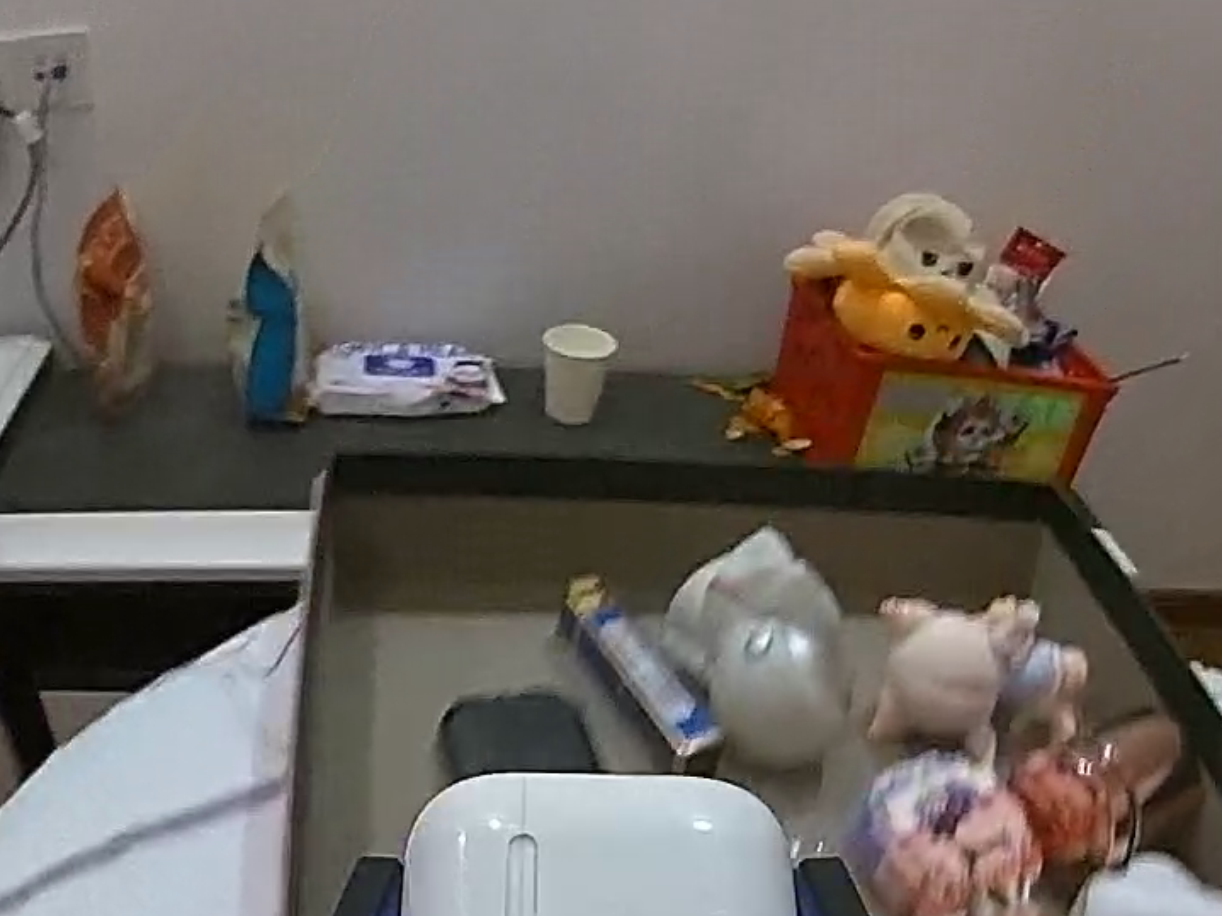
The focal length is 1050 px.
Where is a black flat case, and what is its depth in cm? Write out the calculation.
Position in the image: (515, 733)
Endpoints: (435, 740), (586, 729)
Span in pixels = √((586 − 435)² + (740 − 729)²) = 151 px
Actual span ≈ 4.6 cm
Distance from the camera = focal length × actual span / span in pixels = 1050 × 4.6 / 151 = 32.0 cm
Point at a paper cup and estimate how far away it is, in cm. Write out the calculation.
Position in the image: (578, 373)
Endpoints: (553, 421), (586, 322)
Span in pixels = √((586 − 553)² + (421 − 322)²) = 104 px
Actual span ≈ 11.0 cm
Distance from the camera = focal length × actual span / span in pixels = 1050 × 11.0 / 104 = 111.1 cm
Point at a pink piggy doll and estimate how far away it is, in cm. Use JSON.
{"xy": [957, 665], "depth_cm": 32.2}
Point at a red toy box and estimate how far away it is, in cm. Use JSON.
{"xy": [932, 393], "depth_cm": 100.4}
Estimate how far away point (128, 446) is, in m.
0.965
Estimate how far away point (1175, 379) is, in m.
1.338
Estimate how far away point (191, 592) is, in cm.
86.8
